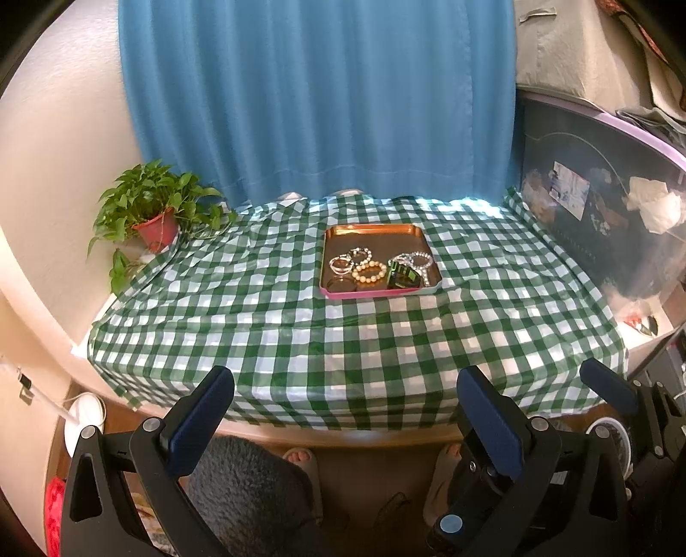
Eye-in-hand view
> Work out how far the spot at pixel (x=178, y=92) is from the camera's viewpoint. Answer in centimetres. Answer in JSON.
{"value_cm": 53.1}
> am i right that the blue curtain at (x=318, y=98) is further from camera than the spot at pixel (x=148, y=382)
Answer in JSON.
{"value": true}
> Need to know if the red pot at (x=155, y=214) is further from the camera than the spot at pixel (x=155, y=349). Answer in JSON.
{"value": true}
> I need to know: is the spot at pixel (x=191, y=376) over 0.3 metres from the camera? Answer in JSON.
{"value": true}
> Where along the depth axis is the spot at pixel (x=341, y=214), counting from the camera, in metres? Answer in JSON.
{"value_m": 0.765}
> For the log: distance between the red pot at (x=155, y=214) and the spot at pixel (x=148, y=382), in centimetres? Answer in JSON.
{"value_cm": 50.1}
